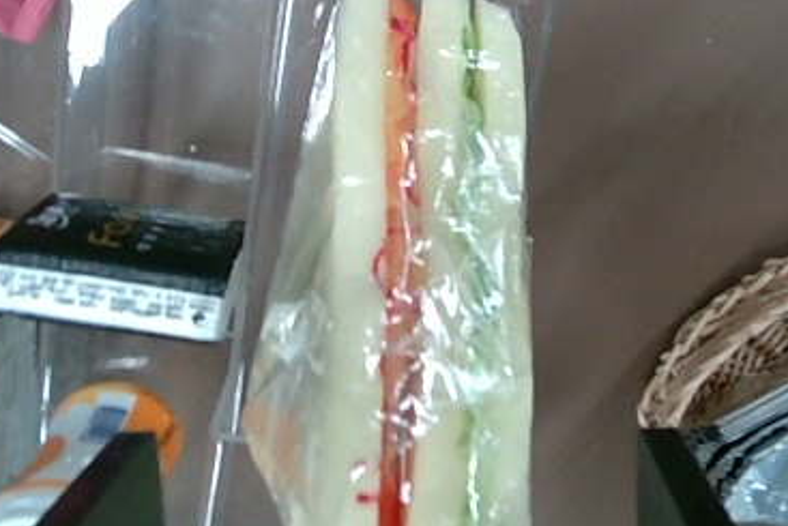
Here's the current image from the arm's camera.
Q1. Which side of the image centre has room free of the dark box at 117,267, left or right?
A1. right

Q2. Which half of the picture would contain the dark box at 117,267, right or left, after a flip that keeps the left and right edges where they are?
A2. left

